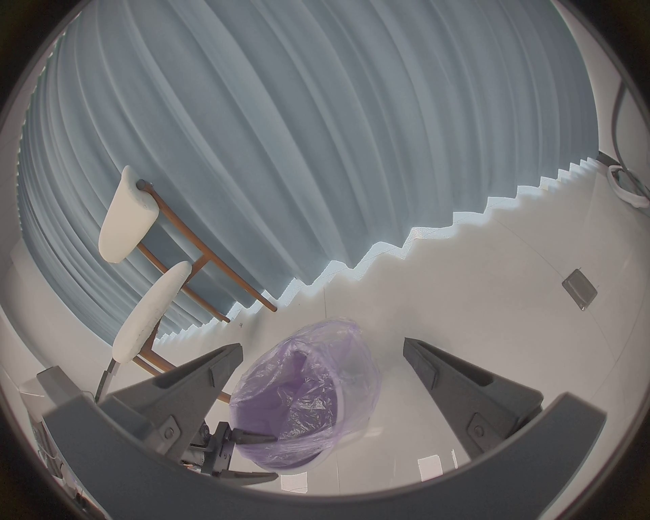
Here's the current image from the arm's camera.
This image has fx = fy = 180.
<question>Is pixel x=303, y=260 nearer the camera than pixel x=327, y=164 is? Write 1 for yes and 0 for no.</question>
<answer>0</answer>
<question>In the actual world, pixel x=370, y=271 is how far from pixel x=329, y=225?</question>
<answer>25.8 centimetres</answer>
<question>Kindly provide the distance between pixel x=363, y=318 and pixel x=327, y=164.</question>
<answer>51.0 centimetres</answer>
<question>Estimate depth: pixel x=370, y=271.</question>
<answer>69.5 centimetres</answer>
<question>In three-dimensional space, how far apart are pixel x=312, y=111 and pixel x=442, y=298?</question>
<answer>67.9 centimetres</answer>
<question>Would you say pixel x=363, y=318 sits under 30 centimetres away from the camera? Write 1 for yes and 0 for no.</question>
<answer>0</answer>
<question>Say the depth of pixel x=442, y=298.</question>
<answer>46.9 centimetres</answer>
